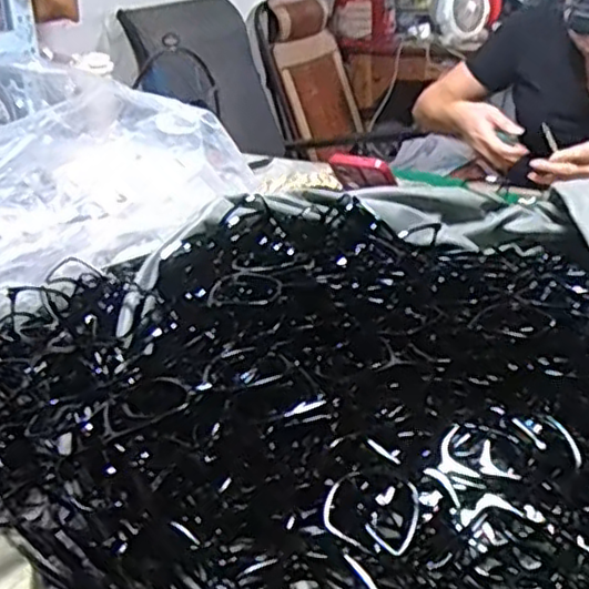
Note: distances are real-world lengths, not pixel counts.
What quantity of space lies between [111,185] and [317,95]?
84.66 inches

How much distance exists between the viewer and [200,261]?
739 mm

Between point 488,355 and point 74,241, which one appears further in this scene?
point 74,241

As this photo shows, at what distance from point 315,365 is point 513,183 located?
755 mm

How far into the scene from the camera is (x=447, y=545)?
51.5 cm

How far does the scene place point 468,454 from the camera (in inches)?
21.45

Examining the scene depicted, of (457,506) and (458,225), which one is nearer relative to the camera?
(457,506)

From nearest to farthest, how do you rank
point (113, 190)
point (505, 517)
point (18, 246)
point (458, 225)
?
point (505, 517), point (18, 246), point (113, 190), point (458, 225)

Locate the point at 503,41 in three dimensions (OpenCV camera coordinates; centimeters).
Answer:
(40.6, -49.3, 146.2)

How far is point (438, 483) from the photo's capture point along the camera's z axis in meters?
0.539

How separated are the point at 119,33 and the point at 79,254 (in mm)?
1509

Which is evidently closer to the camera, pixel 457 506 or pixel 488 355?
pixel 457 506

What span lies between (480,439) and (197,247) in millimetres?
341

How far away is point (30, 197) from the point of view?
0.801m

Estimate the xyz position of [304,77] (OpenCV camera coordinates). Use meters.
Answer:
(0.037, -0.820, 2.814)

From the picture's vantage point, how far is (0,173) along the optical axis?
0.773m

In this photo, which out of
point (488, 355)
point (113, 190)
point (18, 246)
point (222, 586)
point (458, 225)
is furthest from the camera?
point (458, 225)

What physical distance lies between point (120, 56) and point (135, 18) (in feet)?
0.474

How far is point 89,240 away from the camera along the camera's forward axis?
0.806m

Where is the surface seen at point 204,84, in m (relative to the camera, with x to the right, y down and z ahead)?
(-0.221, -0.515, 1.829)

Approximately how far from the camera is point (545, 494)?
1.725ft

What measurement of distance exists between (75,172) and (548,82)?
3.106 feet

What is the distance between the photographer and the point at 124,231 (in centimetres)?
82.1
